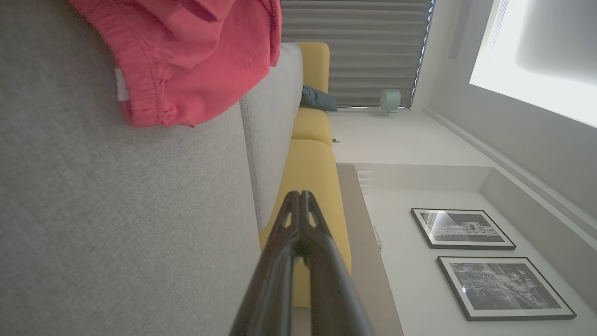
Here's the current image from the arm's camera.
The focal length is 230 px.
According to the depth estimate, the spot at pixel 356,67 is 3.5 metres from the camera.
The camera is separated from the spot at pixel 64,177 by 0.1 metres.
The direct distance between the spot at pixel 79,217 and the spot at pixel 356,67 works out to 3.9 metres.
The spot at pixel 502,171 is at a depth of 2.0 metres.
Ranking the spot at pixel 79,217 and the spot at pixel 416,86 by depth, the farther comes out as the spot at pixel 416,86.
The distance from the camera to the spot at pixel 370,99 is 3.8 metres.
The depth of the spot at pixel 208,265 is 0.3 metres.
